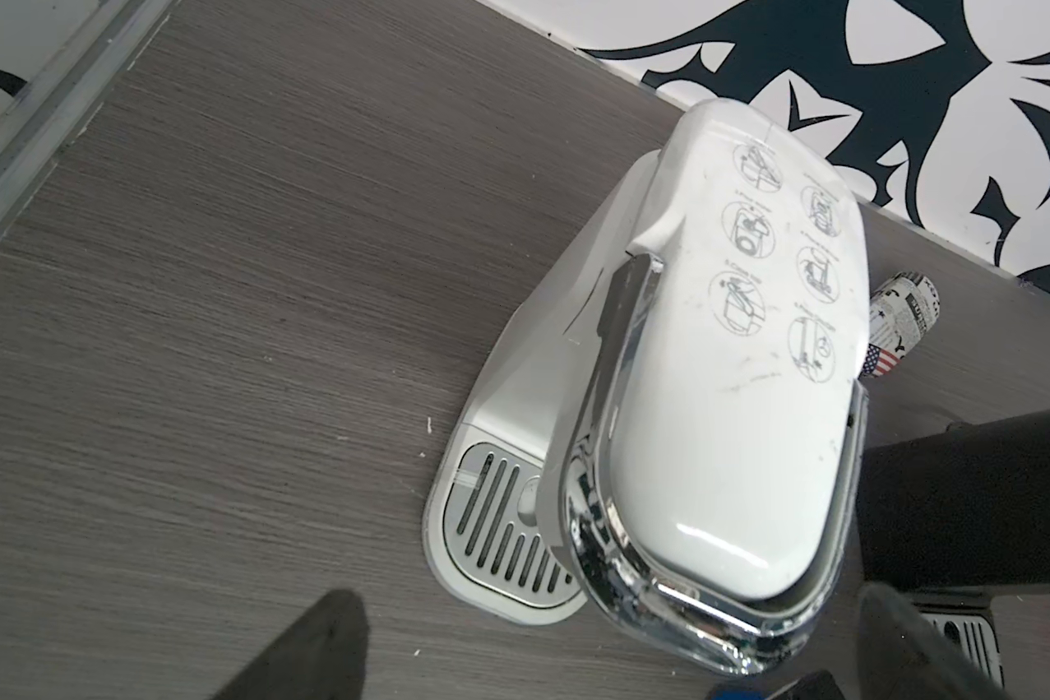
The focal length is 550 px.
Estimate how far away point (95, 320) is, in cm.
30.5
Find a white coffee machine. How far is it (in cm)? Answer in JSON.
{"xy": [645, 478], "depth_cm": 15.4}
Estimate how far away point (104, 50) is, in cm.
37.3
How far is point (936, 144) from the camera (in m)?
0.639
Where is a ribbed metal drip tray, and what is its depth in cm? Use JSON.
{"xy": [497, 549], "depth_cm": 32.7}
